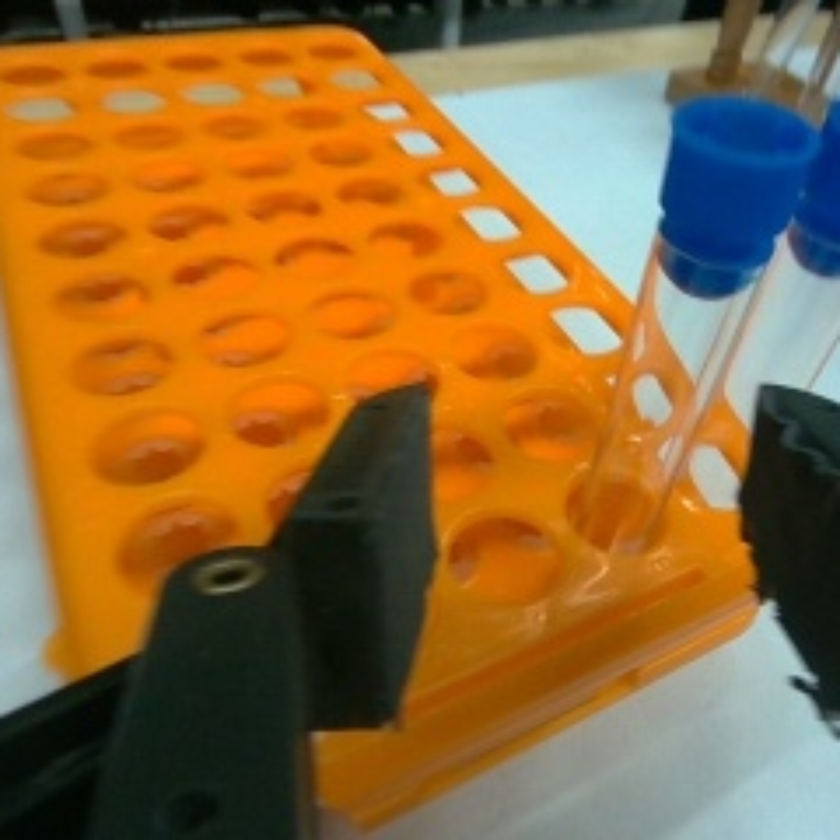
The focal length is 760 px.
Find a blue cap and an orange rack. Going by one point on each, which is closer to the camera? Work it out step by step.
Blue cap: pixel (747, 145), depth ≈ 8.6 cm
Orange rack: pixel (271, 253), depth ≈ 17.3 cm
Compare the depths: 8.6 < 17.3
Closer to the camera: blue cap
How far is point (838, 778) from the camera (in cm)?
15.5
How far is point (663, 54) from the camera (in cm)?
48.7
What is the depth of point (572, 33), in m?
2.216
